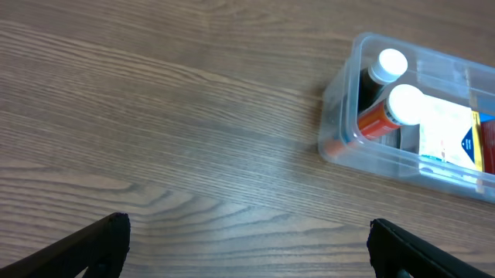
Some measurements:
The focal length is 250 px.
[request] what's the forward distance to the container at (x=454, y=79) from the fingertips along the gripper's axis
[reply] About 0.23 m.
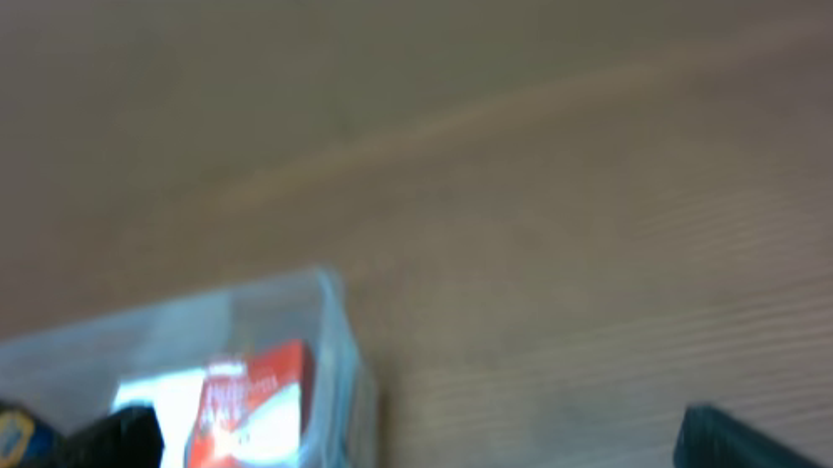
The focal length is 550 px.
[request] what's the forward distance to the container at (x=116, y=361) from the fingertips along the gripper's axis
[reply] About 0.25 m.
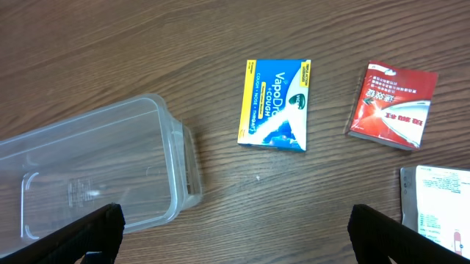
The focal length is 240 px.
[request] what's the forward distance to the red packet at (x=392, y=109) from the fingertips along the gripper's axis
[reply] About 0.17 m.
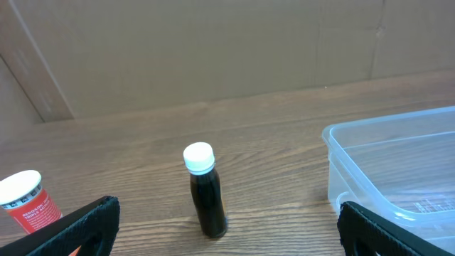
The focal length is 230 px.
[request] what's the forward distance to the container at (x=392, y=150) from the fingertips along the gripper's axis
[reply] About 0.17 m.
